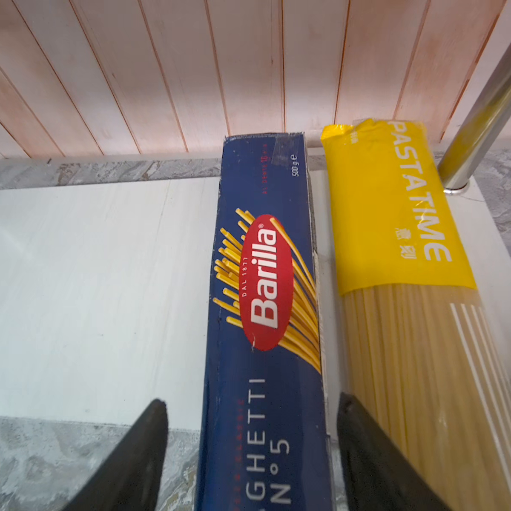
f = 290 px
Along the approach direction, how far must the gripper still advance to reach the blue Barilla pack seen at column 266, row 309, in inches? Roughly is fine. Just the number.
3

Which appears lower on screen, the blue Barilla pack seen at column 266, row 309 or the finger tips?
the finger tips

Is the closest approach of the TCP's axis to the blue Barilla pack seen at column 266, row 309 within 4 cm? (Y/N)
Y

